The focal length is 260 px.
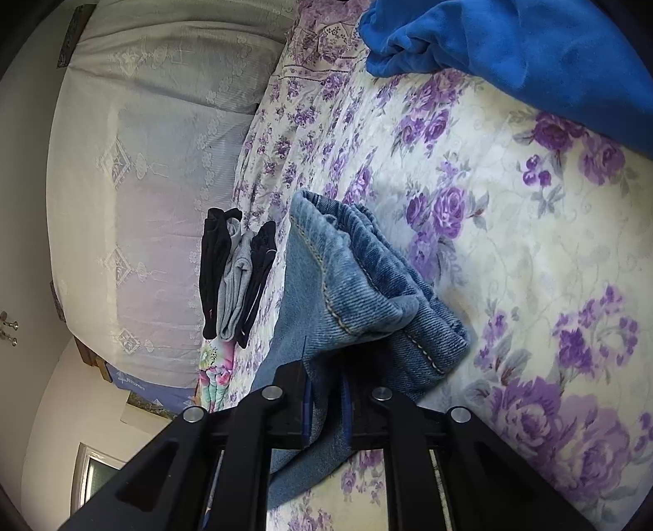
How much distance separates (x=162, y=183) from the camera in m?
0.719

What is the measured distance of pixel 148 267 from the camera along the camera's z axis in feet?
2.892

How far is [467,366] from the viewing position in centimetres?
6.3

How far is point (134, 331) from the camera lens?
100.6 centimetres

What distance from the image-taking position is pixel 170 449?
0.047 metres

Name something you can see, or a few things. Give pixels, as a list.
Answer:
- blue garment [513, 40]
- jeans [360, 279]

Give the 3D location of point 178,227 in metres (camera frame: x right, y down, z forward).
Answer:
(-0.542, -0.145, 0.826)

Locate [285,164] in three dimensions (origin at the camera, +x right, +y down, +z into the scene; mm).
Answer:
(-96, -237, 569)

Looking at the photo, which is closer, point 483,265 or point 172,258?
point 483,265

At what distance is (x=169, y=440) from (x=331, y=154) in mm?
326

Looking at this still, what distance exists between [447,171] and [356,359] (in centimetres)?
8.4

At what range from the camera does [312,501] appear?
0.114m

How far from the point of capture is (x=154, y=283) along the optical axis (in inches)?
36.12

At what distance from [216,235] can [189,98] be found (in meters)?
0.474

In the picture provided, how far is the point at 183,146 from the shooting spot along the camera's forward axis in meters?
0.648

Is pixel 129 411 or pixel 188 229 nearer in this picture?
pixel 188 229

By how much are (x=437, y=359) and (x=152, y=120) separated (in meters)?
0.913

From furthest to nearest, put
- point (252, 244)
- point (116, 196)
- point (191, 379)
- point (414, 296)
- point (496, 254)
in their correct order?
point (191, 379) > point (116, 196) > point (252, 244) > point (414, 296) > point (496, 254)
